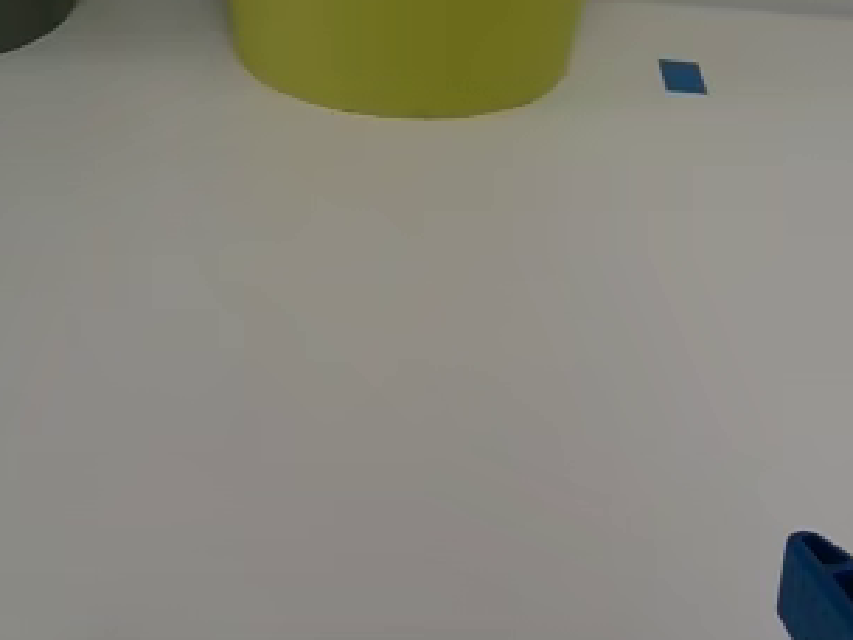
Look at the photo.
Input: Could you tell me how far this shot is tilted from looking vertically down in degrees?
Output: approx. 55 deg
